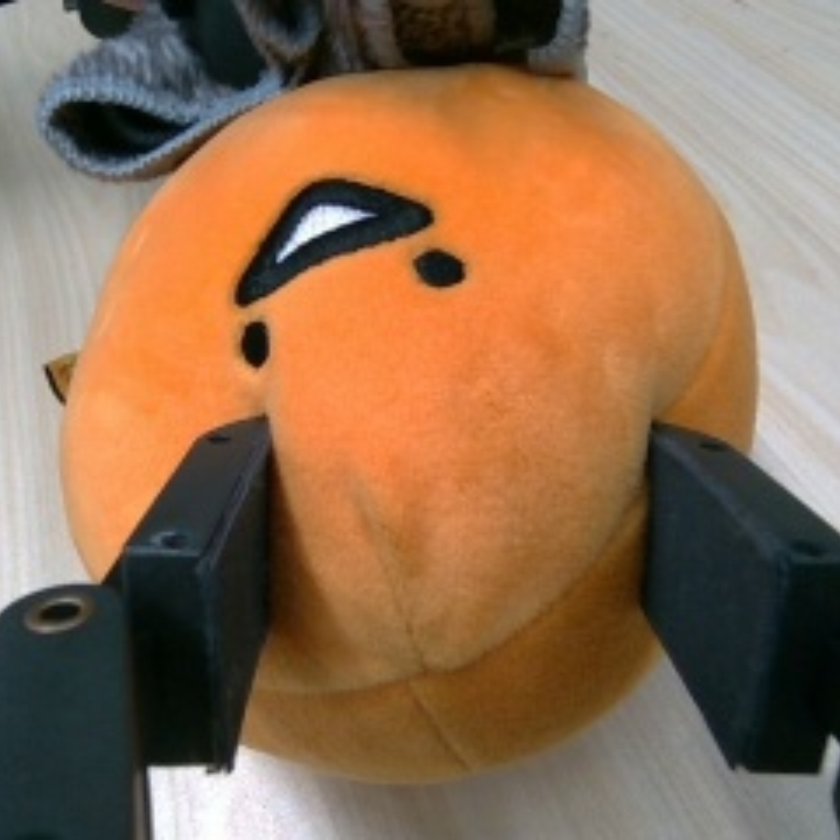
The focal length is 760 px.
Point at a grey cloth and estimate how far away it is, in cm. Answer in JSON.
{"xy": [138, 103], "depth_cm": 14.7}
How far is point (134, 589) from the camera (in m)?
0.07
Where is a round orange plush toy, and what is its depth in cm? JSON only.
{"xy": [425, 274], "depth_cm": 9.2}
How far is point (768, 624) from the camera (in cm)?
7.0
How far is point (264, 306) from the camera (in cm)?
9.7
